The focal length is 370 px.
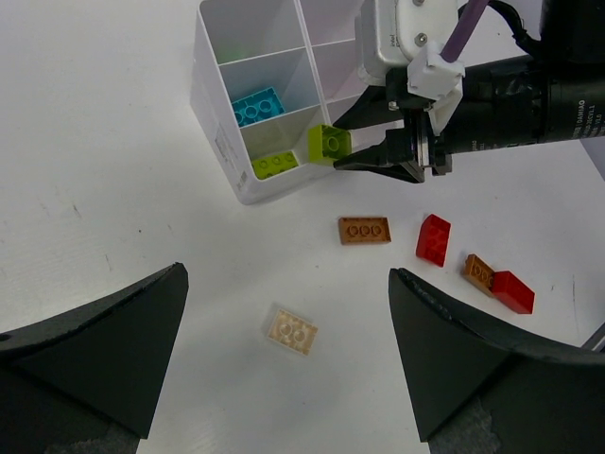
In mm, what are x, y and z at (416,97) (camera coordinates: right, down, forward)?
(59, -67, 187)

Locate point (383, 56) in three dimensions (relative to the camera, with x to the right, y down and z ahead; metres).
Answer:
(0.038, -0.079, 0.168)

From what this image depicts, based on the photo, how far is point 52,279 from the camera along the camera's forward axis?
1.069 ft

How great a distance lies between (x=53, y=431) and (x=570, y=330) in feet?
2.130

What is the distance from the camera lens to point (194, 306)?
0.362 meters

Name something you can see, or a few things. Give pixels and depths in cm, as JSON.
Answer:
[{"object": "tan lego", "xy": [292, 331], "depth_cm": 37.0}]

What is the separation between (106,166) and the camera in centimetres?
36.9

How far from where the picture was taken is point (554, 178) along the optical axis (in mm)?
620

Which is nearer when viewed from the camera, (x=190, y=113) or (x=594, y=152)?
(x=190, y=113)

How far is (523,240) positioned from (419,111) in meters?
0.428

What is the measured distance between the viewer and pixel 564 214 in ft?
1.979

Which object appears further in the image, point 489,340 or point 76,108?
point 76,108

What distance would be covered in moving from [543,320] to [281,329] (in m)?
0.398

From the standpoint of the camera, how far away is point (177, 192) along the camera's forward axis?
15.24 inches

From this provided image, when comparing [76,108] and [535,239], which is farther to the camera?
[535,239]

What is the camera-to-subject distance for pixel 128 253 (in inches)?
13.94

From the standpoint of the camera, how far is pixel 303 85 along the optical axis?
38.0cm

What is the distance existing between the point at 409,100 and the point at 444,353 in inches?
5.46
